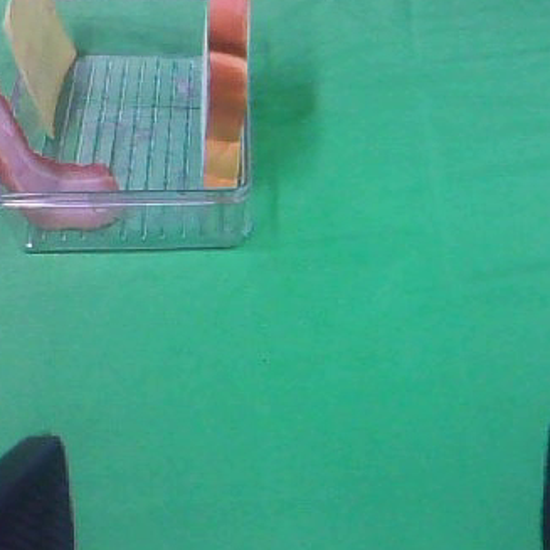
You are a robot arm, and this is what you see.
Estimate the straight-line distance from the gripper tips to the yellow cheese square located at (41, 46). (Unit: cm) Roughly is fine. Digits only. 45
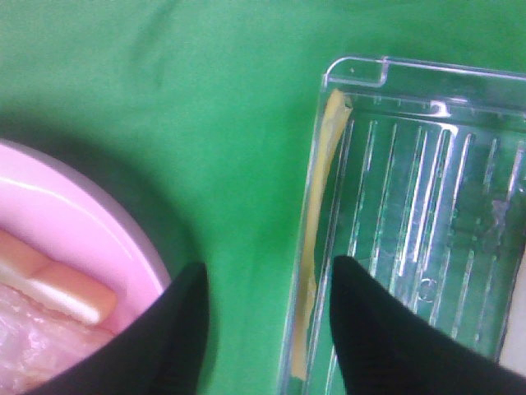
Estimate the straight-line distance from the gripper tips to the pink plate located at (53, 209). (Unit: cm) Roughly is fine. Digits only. 13
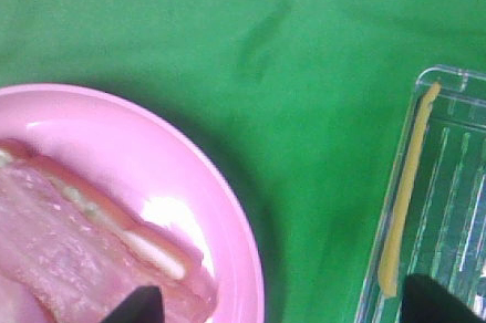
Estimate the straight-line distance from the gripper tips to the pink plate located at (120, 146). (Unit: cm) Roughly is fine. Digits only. 19
